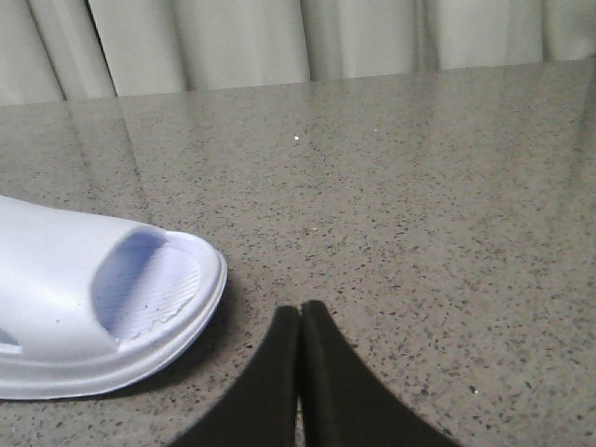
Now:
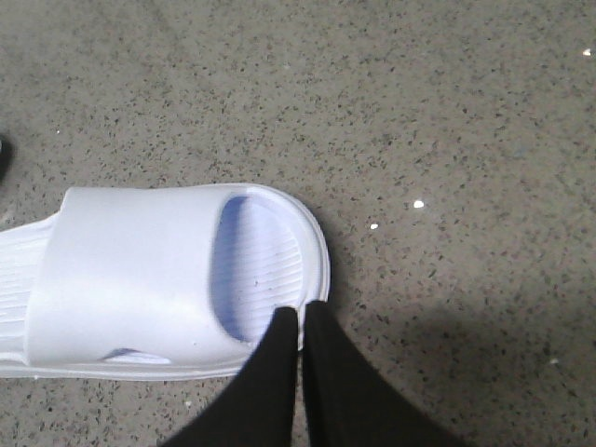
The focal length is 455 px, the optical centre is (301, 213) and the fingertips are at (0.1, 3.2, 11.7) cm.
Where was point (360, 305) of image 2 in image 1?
[247, 346]
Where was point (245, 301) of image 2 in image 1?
[128, 320]
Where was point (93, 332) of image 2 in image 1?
out of view
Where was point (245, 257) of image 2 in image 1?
[143, 289]
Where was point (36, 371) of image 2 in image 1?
out of view
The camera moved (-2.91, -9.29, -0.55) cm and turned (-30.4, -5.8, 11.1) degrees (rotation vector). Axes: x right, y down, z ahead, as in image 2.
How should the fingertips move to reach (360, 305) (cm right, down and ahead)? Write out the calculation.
Match in image 1: (247, 346)
Lens distortion: small
Corrected for the turn = (247, 346) rotated by (30.4, 5.8, -11.1) degrees = (297, 103)
Parallax in y = 103 − 305 = -202 px
Pixels from centre = 103 − 213 = -110 px
Depth = (focal length × move down − pixels from centre × move ahead) / parallax = (455 × (-9.29) − (-110) × (-0.55)) / (-202) = (-4226.95 − 60.5) / (-202) = -4287.45 / (-202) = 21.2 cm
Right of the camera = (x − centre x) × depth / focal length = (360 − 301) × 21.2 / 455 = 2.7 cm
Down from the camera = (y − centre y) × depth / focal length = (305 − 213) × 21.2 / 455 = 4.3 cm
Offset = (right, down, depth) − fingertips = (2.7, 4.3, 21.2) − (0.1, 3.2, 11.7) = (2.6, 1.1, 9.5) cm
Is that point where the fingertips would close? no
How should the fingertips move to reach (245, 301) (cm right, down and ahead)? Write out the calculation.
Match in image 1: (128, 320)
Lens distortion: small
Corrected for the turn = (128, 320) rotated by (30.4, 5.8, -11.1) degrees = (179, 101)
Parallax in y = 101 − 301 = -200 px
Pixels from centre = 101 − 213 = -112 px
Depth = (focal length × move down − pixels from centre × move ahead) / parallax = (455 × (-9.29) − (-112) × (-0.55)) / (-200) = (-4226.95 − 61.6) / (-200) = -4288.55 / (-200) = 21.4 cm
Right of the camera = (x − centre x) × depth / focal length = (245 − 301) × 21.4 / 455 = -2.6 cm
Down from the camera = (y − centre y) × depth / focal length = (301 − 213) × 21.4 / 455 = 4.1 cm
Offset = (right, down, depth) − fingertips = (-2.6, 4.1, 21.4) − (0.1, 3.2, 11.7) = (-2.7, 0.9, 9.7) cm
Is that point where the fingertips would close? no
